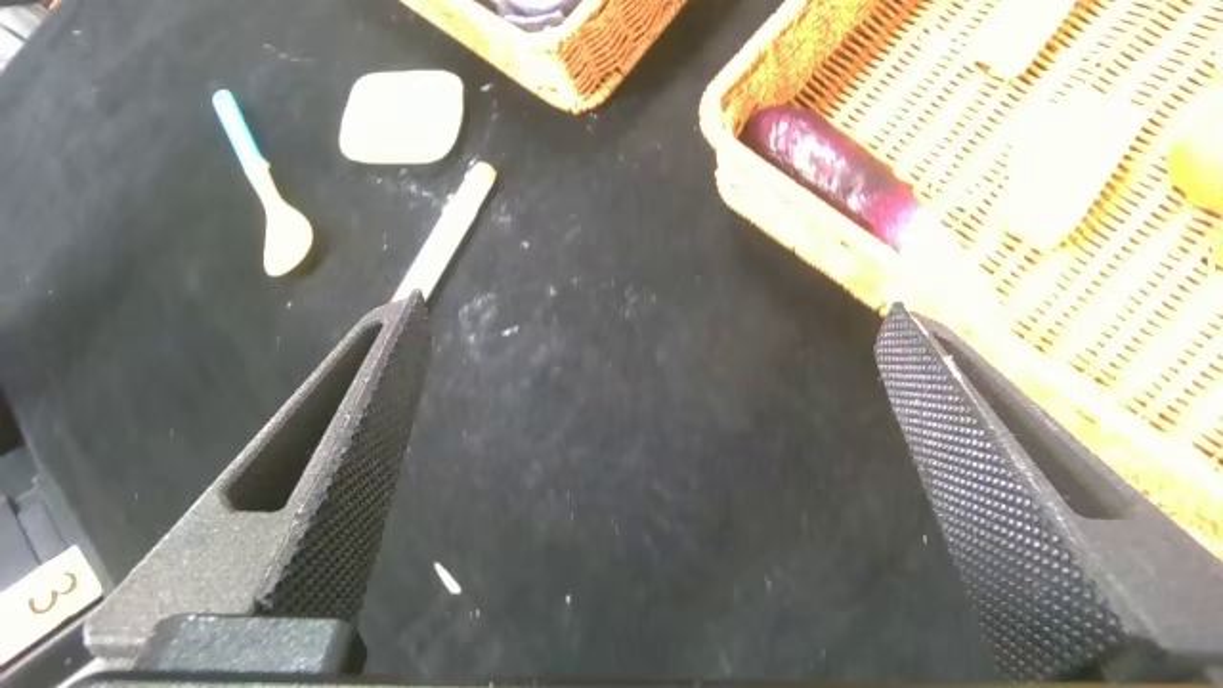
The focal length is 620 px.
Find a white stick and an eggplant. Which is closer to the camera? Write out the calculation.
White stick: at (444, 241), depth ~ 40.7 cm
Eggplant: at (795, 140), depth ~ 30.8 cm
Compare the depths: 30.8 < 40.7
Answer: eggplant
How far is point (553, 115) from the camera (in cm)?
41.3
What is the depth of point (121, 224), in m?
0.509
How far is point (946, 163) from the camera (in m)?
0.325
